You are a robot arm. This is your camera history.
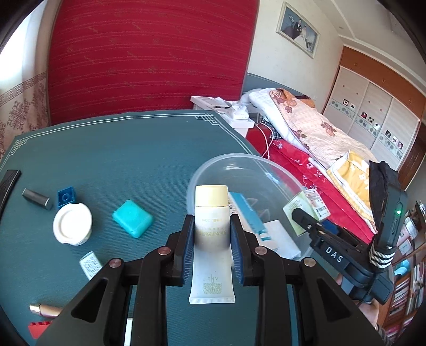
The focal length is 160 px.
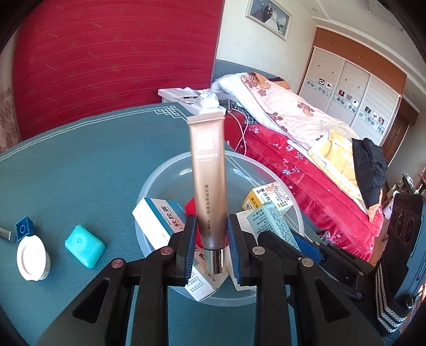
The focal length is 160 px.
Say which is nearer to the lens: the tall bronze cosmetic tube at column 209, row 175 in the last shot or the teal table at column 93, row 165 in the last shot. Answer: The tall bronze cosmetic tube.
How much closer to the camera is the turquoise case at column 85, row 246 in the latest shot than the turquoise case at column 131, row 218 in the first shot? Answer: 0.059 m.
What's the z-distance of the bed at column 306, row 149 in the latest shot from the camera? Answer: 1.085 m.
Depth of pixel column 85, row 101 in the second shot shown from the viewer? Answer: 0.767 m.
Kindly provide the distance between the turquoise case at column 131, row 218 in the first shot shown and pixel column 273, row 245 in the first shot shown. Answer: 0.185 m.
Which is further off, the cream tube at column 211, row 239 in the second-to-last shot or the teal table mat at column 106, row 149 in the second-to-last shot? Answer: The teal table mat.
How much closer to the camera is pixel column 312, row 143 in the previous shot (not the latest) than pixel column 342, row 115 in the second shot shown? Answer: 1.297 m.
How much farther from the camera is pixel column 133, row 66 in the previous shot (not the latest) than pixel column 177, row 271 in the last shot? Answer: 0.783 m.
